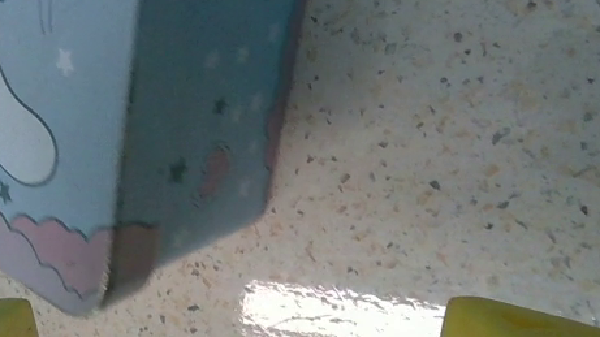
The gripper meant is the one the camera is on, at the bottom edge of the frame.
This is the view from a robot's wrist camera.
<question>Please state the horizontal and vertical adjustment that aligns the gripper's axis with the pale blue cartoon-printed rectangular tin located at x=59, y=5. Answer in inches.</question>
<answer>1.5 left and 1.9 up</answer>
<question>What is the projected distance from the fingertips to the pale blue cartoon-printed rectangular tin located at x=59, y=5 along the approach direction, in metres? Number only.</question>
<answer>0.038</answer>
